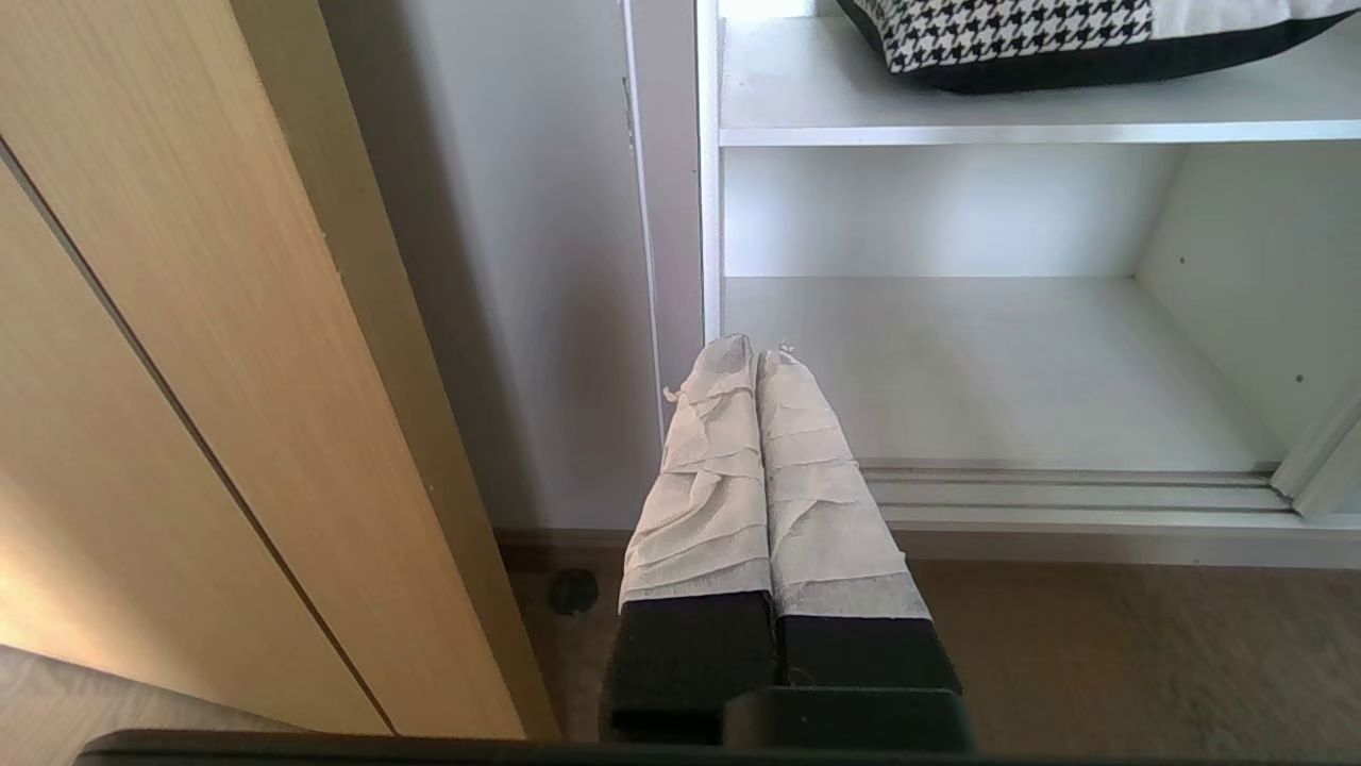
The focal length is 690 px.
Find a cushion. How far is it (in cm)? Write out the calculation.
Position in the image: (965, 46)
Opposite edges: (873, 46), (1291, 46)
Span in pixels = 1291 − 873 = 418 px
Real span ≈ 38.3 cm
Distance = focal length × real span ÷ span in pixels = 690 × 38.3 ÷ 418 = 63.2 cm
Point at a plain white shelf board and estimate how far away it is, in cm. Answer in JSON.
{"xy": [815, 94], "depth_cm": 74.7}
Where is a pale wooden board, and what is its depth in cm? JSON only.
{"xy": [149, 594], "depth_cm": 61.2}
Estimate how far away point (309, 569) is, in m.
0.502
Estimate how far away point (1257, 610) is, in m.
0.856
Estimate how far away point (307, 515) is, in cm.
44.7
